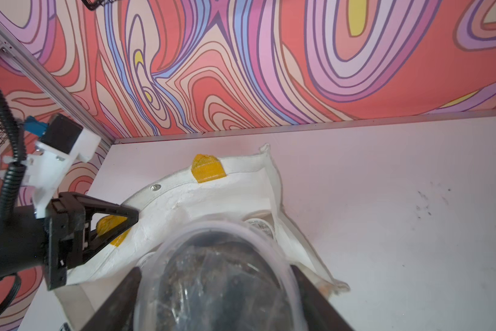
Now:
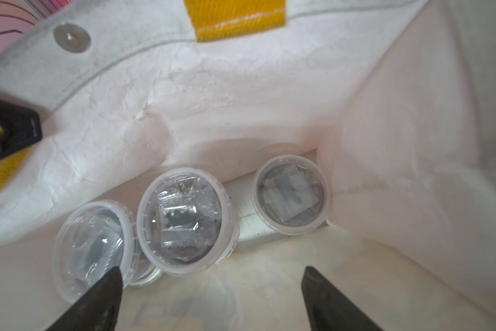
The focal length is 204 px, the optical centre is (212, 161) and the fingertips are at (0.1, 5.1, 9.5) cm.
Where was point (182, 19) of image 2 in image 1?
[192, 178]
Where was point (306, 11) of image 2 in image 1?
[231, 172]
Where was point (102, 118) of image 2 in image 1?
[158, 210]
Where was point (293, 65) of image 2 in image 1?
[234, 184]
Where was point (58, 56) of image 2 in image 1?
[149, 192]
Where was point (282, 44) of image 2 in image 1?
[227, 180]
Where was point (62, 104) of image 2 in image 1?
[145, 207]
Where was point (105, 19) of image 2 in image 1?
[166, 181]
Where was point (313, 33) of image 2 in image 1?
[237, 176]
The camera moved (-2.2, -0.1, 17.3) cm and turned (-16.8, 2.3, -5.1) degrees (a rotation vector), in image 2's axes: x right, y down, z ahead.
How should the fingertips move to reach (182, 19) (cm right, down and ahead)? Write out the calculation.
Match in image 1: (192, 178)
Lens distortion: small, but non-square pixels can throw off triangulation
Estimated depth ≈ 9.8 cm
Right of the camera ≈ -1.4 cm
Down from the camera ≈ -6.4 cm
Offset = (right, down, depth) - fingertips = (-1.4, -6.4, 9.8) - (0.1, 5.1, 9.5) = (-1.5, -11.5, 0.3) cm
If I closed now, would that point be between the fingertips? no
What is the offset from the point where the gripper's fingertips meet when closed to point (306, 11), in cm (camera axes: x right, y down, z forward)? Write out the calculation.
Match in image 1: (231, 172)
Lens distortion: small, but non-square pixels can throw off triangulation
Estimated depth ≈ 8.6 cm
Right of the camera ≈ 4.0 cm
Down from the camera ≈ -5.9 cm
Offset = (right, down, depth) - fingertips = (4.0, -5.9, 8.6) - (0.1, 5.1, 9.5) = (3.9, -11.0, -0.9) cm
If I closed now, would that point be between the fingertips? no
